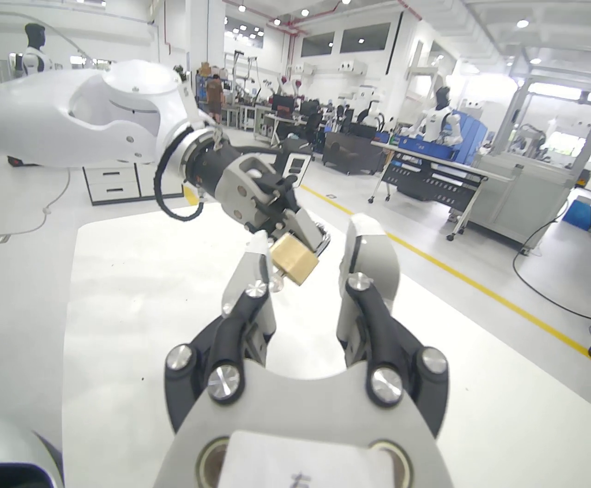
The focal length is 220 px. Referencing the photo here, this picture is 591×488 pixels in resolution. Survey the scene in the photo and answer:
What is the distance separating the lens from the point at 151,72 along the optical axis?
22.1 cm

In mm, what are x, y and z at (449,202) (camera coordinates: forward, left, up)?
(2326, -1583, 333)

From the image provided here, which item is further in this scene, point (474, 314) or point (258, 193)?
point (474, 314)

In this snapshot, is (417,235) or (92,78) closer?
(92,78)

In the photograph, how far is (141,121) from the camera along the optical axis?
0.717 ft

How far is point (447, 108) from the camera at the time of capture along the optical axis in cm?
256.9

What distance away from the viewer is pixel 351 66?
545.0 centimetres

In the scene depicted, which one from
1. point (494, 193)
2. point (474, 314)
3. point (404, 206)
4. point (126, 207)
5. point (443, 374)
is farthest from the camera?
point (404, 206)

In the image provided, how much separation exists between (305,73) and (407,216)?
5776mm

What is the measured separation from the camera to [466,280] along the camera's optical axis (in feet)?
5.546

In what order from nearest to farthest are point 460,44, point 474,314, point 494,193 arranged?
point 474,314
point 494,193
point 460,44

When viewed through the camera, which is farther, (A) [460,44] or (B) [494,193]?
(A) [460,44]

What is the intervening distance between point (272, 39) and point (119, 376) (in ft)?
26.296

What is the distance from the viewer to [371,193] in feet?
10.853

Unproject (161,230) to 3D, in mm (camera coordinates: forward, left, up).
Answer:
(534, 347, 7)

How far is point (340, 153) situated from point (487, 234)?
2548 mm

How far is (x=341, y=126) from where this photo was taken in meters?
3.865

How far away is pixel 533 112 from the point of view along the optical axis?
1.834 meters

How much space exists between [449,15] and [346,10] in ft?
8.387

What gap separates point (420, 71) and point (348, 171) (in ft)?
10.716

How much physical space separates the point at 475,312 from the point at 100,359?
1845 millimetres

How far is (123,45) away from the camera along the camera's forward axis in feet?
14.506

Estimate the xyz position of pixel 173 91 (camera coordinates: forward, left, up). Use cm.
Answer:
(22.1, 13.4, 14.9)
